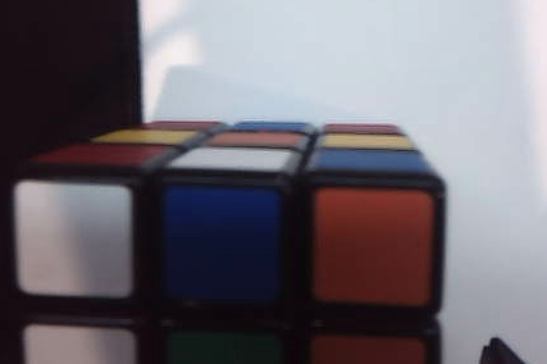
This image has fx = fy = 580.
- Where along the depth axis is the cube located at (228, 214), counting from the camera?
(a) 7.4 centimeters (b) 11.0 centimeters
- a
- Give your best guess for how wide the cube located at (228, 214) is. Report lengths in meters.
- 0.018 meters
